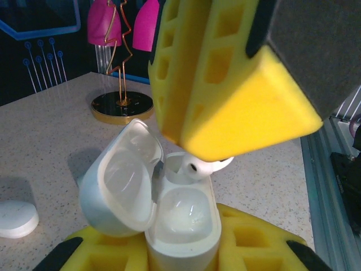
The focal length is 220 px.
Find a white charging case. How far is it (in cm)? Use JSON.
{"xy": [180, 223], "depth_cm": 6.5}
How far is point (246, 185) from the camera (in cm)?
37.4
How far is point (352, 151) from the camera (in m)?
0.484
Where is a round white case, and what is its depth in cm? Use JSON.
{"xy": [16, 217], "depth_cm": 26.4}
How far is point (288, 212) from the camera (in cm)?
33.3
